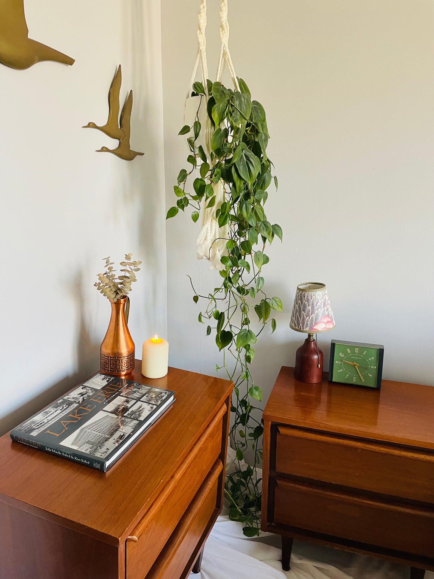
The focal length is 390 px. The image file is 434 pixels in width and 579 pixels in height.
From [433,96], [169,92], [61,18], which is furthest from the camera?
[169,92]

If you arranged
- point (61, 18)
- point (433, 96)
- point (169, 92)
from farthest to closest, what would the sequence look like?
point (169, 92) → point (433, 96) → point (61, 18)

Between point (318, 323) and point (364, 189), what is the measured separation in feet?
1.62

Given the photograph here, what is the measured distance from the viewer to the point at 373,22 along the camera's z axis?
4.14ft

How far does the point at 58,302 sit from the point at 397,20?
1350 mm

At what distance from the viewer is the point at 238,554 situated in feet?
4.42

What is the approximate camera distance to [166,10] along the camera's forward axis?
57.4 inches

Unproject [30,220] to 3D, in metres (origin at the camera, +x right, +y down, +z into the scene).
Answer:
(-0.46, -0.17, 0.95)

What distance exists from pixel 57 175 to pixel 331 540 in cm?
136

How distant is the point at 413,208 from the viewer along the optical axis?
4.36 feet

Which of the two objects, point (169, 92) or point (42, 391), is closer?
point (42, 391)

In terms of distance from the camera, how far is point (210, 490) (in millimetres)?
1151

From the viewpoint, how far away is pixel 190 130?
146 centimetres

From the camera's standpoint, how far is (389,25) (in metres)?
1.25

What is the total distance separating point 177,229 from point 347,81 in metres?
0.81

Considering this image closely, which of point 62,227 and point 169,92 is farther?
point 169,92

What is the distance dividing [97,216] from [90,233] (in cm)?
6

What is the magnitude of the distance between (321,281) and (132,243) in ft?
2.35

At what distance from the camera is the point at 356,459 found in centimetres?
115

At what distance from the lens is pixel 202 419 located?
99 centimetres

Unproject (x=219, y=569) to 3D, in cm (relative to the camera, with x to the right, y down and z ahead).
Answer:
(1, 92, 129)

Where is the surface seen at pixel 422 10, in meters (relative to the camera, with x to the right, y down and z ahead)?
(0.64, -0.87, 1.21)

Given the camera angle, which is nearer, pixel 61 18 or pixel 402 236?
pixel 61 18
